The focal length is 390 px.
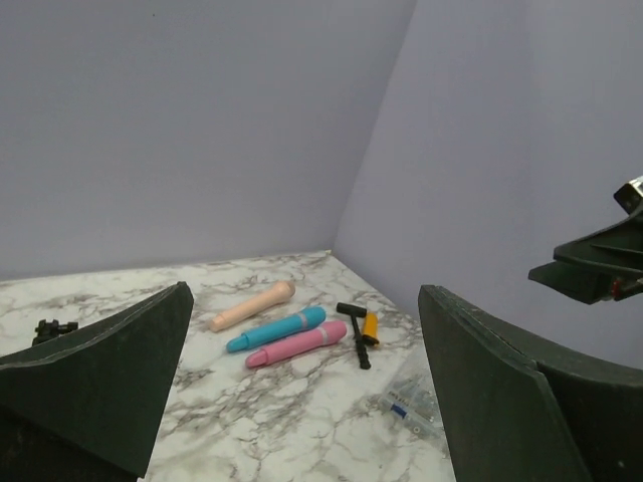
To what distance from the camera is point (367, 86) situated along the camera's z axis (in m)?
1.03

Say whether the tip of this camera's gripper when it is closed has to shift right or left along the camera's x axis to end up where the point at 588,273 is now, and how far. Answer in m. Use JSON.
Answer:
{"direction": "right", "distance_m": 0.330}

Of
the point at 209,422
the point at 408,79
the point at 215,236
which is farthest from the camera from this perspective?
the point at 408,79

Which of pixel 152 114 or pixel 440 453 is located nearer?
pixel 440 453

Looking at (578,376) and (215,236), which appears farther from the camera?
(215,236)

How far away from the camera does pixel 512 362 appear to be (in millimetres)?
78

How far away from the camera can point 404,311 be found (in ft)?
3.43

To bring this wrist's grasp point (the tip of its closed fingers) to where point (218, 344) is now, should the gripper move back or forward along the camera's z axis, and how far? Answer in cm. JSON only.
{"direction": "forward", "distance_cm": 56.7}

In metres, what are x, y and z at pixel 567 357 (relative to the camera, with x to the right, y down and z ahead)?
(0.049, 0.023, 0.079)

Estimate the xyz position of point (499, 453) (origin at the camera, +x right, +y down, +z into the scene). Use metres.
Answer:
(0.038, 0.045, 0.084)

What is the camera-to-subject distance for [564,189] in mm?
789

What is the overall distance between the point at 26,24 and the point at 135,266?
466mm

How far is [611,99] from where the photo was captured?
720 mm

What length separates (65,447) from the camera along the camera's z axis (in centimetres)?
7.7

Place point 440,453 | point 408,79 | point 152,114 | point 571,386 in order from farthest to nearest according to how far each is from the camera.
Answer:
point 408,79 > point 152,114 > point 440,453 > point 571,386

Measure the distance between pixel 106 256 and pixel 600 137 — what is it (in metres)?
1.00

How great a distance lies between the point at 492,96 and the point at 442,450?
0.74 metres

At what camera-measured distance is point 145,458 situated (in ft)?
0.36

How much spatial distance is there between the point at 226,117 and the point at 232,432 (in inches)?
23.58

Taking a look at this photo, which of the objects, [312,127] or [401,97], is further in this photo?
[401,97]

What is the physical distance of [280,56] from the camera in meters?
0.83

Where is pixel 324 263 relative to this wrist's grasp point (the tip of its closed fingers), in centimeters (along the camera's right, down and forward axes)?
(0.6, 3.3, 100.4)

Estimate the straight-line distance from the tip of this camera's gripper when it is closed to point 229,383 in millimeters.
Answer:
556

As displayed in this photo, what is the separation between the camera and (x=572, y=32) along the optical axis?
75.7 cm

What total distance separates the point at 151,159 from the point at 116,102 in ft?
0.39

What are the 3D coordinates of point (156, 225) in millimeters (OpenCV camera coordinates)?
(-358, -44, 836)

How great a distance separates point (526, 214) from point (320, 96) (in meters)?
0.54
